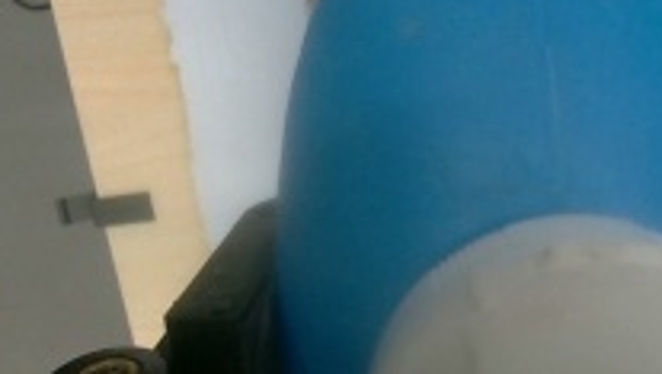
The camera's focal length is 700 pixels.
Measured from the camera, the surface at column 420, row 116 is 7.4 centimetres away.
The real-world distance between the blue bottle located at column 529, row 113 and the surface at column 241, row 135 is approximately 41.3 centimetres.
The camera depth at the blue bottle located at column 529, row 113 is 7.0 centimetres.
Of the surface at column 241, row 135 and the surface at column 49, row 27, the one in front from the camera's view is the surface at column 241, row 135.
The estimated depth of the surface at column 123, row 71 from the camera is 49.4 centimetres.
The camera depth at the surface at column 20, row 372 is 132.7 centimetres.
The z-distance from the camera to the surface at column 1, row 113 is 122.1 centimetres.
The picture puts the surface at column 196, row 87 at a depth of 47.4 centimetres.
